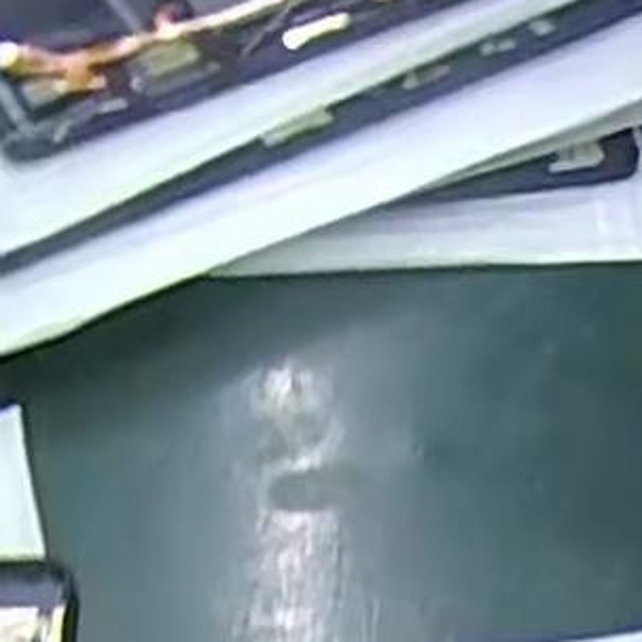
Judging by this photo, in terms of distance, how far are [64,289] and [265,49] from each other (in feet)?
0.302

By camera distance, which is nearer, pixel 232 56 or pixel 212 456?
pixel 212 456

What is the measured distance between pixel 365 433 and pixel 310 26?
12.4 centimetres

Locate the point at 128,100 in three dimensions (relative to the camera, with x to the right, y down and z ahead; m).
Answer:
(-0.051, -0.058, 0.399)

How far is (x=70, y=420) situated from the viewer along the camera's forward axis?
1.172 ft

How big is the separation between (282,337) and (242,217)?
3.4cm

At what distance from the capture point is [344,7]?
420 millimetres

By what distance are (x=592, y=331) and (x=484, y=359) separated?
0.030 meters

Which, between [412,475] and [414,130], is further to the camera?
[414,130]

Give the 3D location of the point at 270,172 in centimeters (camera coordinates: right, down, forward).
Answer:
(-1.3, -3.9, 39.2)

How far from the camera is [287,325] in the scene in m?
0.381

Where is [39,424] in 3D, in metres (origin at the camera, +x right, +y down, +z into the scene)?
(-0.067, 0.025, 0.356)

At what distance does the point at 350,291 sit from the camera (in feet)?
1.271

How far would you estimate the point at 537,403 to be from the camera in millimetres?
366

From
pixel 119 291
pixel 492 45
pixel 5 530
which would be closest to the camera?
pixel 5 530

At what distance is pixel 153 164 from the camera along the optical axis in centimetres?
38.5

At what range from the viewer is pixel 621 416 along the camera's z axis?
0.361 meters

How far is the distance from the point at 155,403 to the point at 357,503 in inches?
2.19

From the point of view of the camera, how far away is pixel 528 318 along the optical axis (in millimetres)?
384

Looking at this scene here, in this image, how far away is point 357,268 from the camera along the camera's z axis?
38.7cm

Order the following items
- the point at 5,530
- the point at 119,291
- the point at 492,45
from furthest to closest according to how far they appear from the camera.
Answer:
the point at 492,45, the point at 119,291, the point at 5,530

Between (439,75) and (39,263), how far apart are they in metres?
0.124

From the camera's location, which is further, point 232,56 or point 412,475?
point 232,56
